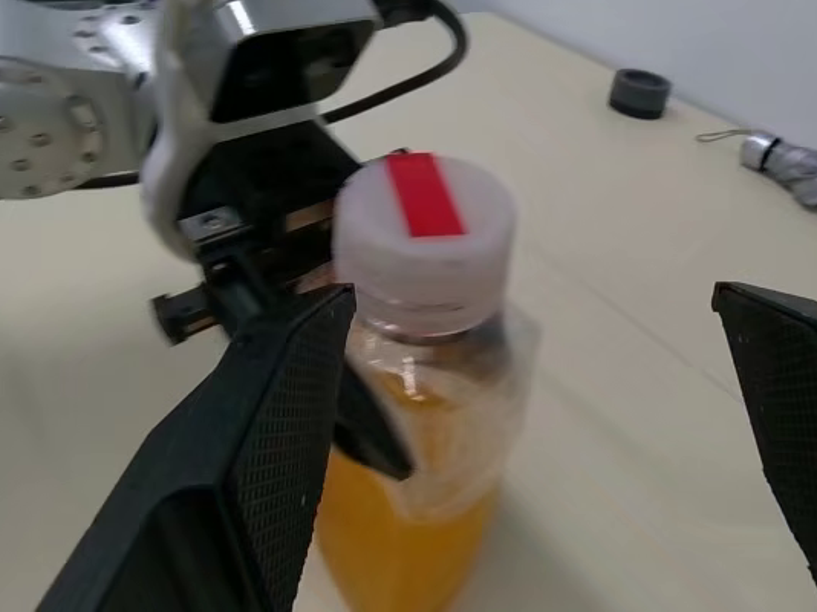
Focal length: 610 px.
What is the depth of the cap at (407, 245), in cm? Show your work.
True size ~ 3.9 cm
Edge pixels: (334, 245), (511, 245)
Apparent size = 511 - 334 = 177 px
Depth = focal length * true size / apparent size = 610 * 3.9 / 177 = 13.4 cm
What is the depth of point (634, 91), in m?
0.666
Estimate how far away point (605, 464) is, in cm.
28.3
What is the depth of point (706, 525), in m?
0.263
